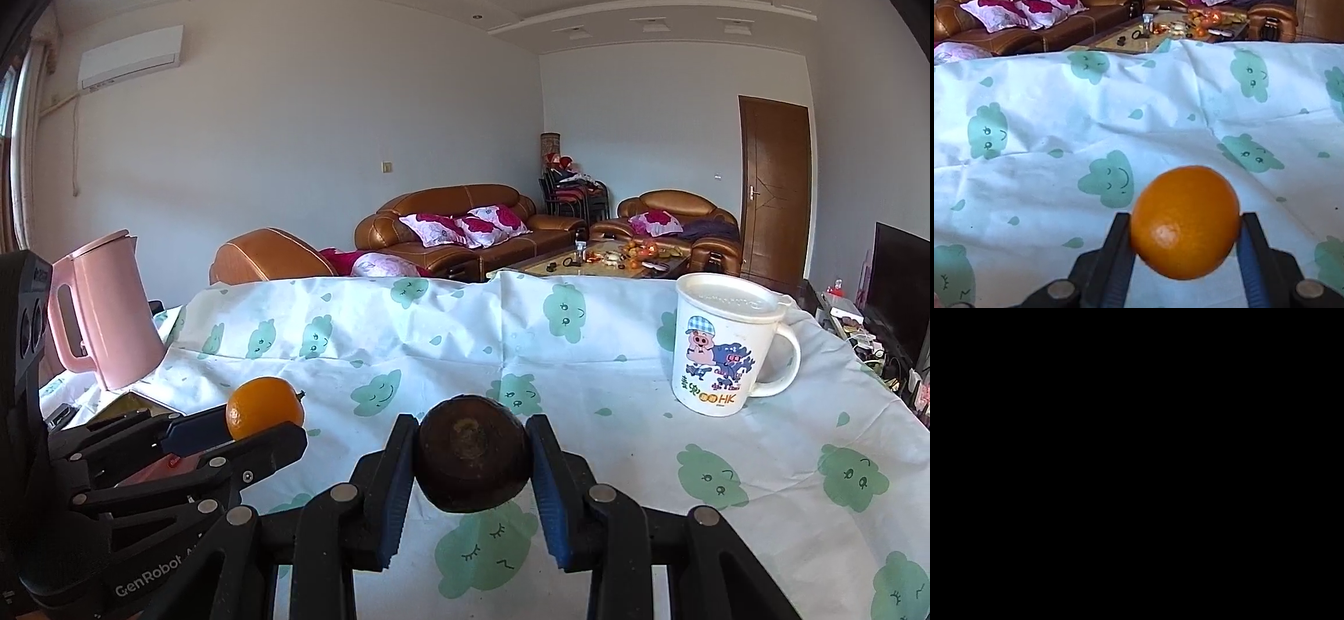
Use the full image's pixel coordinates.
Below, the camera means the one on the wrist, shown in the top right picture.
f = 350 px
1. Looking at this photo, what's the depth of the orange tangerine @ <1184, 222>? [cm]
10.2cm.
2. Does the orange tangerine @ <1184, 222> have a width larger than 2cm?
Yes.
